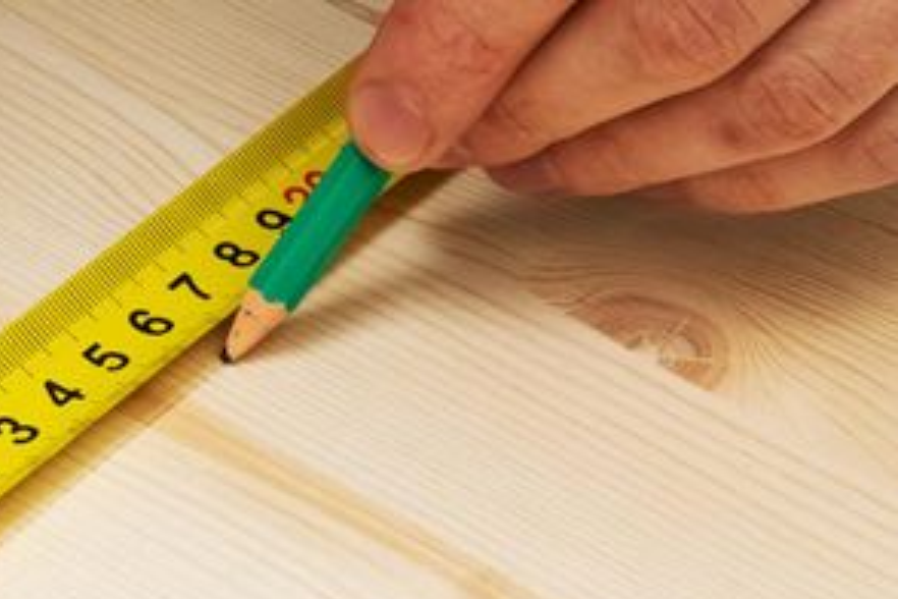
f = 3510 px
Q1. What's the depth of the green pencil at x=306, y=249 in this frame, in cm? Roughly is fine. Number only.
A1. 57

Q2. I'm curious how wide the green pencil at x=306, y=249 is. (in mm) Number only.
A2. 9

